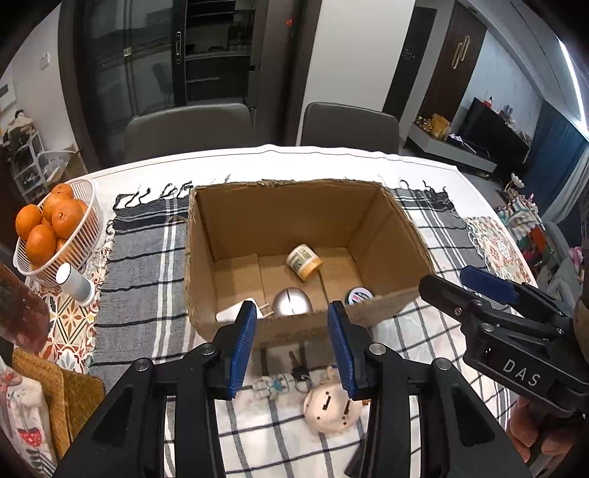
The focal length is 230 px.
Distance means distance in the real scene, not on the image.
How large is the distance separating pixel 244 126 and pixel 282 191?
394 millimetres

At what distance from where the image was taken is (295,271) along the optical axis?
1.034 ft

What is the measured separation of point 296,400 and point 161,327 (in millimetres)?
207

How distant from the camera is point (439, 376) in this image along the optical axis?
0.191 feet

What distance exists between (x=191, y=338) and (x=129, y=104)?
1535mm

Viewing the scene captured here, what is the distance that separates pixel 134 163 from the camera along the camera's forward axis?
1.547 feet

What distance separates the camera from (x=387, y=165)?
60.5 cm

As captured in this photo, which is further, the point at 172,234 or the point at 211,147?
the point at 211,147

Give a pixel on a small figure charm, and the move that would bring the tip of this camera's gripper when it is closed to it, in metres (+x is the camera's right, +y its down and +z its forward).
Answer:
(271, 387), offset (-0.024, 0.126, 0.099)

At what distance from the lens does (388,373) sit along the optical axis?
6.4 centimetres

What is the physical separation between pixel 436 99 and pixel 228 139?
9.069ft

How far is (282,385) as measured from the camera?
228 mm

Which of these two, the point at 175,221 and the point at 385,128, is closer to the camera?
the point at 175,221

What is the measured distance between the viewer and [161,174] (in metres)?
0.450

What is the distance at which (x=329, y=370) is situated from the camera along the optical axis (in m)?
0.243

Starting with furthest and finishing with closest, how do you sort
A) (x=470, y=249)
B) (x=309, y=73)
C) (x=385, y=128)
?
(x=309, y=73)
(x=385, y=128)
(x=470, y=249)

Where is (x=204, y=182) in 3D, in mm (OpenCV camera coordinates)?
(-189, -145, 446)

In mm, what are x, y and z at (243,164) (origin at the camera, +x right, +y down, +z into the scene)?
(-115, -204, 502)
